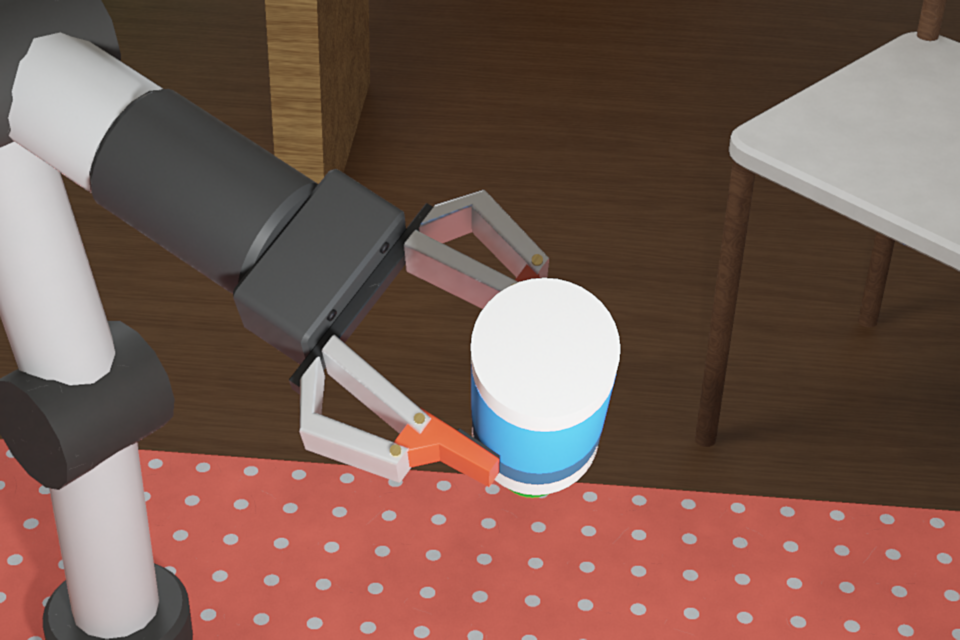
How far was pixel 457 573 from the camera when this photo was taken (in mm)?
1050

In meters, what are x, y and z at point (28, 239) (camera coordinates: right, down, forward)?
(-0.227, -0.040, 0.809)

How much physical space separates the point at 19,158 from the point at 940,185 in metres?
1.236

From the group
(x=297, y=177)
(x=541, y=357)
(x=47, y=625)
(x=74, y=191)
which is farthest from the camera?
(x=74, y=191)

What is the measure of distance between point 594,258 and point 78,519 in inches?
64.24

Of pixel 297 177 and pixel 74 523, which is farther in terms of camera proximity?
pixel 74 523

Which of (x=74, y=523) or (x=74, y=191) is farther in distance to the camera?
(x=74, y=191)

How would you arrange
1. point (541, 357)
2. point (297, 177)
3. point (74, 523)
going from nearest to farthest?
point (541, 357) → point (297, 177) → point (74, 523)

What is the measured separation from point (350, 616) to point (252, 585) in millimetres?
69

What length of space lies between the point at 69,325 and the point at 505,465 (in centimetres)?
32.4

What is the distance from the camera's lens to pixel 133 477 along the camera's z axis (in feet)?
2.951

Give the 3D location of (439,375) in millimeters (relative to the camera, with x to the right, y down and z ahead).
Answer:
(-56, 77, 2228)

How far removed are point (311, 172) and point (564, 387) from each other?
1929 millimetres

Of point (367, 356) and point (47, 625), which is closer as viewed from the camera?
point (47, 625)

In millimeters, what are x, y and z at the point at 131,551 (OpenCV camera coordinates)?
(-199, 132, 922)

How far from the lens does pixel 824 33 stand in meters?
3.094

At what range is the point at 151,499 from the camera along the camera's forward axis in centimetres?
109.9

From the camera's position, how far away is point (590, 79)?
292.4cm

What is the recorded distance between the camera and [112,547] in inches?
35.86

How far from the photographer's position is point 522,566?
3.467 ft

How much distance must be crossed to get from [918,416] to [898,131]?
476mm

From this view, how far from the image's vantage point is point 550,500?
1108mm

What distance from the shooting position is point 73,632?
0.956 metres
